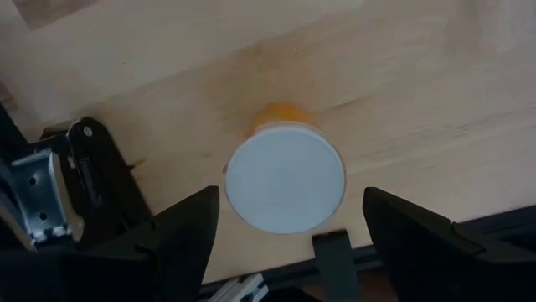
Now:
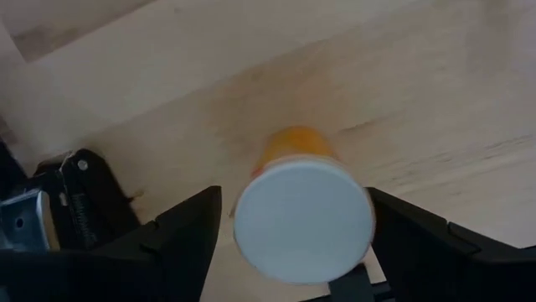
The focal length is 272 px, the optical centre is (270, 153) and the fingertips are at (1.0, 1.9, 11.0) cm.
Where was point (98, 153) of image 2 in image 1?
[100, 121]
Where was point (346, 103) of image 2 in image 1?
[334, 82]
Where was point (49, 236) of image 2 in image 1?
[62, 194]
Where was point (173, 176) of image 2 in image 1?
[172, 146]
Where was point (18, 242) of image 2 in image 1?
[32, 198]
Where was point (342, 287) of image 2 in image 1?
[326, 251]
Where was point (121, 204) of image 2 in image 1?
[122, 171]
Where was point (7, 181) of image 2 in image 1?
[10, 146]
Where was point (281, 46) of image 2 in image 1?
[277, 27]
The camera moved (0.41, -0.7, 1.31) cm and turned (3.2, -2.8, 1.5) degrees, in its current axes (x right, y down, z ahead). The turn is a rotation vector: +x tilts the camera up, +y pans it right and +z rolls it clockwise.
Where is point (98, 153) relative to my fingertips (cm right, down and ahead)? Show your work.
Same point in image 1: (100, 121)
Lens distortion: small
Corrected for the turn = (100, 121) rotated by (-3.2, 2.8, -1.5) degrees = (118, 141)
Disparity in x = 118 − 98 = 20 px
Pixels from centre = 118 − 270 = -152 px
Depth = (focal length × move right − pixels from centre × move ahead) ÷ disparity = (272 × 0.41 − (-152) × 1.31) ÷ 20 = (111.52 − (-199.12)) ÷ 20 = 310.64 ÷ 20 = 15.5 cm
Right of the camera = (x − centre x) × depth ÷ focal length = (98 − 270) × 15.5 ÷ 272 = -9.8 cm
Down from the camera = (y − centre y) × depth ÷ focal length = (153 − 153) × 15.5 ÷ 272 = 0.0 cm
Offset = (right, down, depth) − fingertips = (-9.8, 0.0, 15.5) − (1.0, 1.9, 11.0) = (-10.8, -1.9, 4.5) cm
Is that point where the fingertips would close? no
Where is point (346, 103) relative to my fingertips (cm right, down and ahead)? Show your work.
Same point in image 1: (334, 82)
Lens distortion: small
Corrected for the turn = (334, 82) rotated by (-3.2, 2.8, -1.5) degrees = (346, 95)
Disparity in y = 95 − 103 = -8 px, too small to triangulate
Depth by eye ≈ 13.5 cm
Right of the camera = (x − centre x) × depth ÷ focal length = (346 − 270) × 13.5 ÷ 272 = 3.8 cm
Down from the camera = (y − centre y) × depth ÷ focal length = (103 − 153) × 13.5 ÷ 272 = -2.5 cm
Offset = (right, down, depth) − fingertips = (3.8, -2.5, 13.5) − (1.0, 1.9, 11.0) = (2.8, -4.4, 2.5) cm
Is that point where the fingertips would close? no
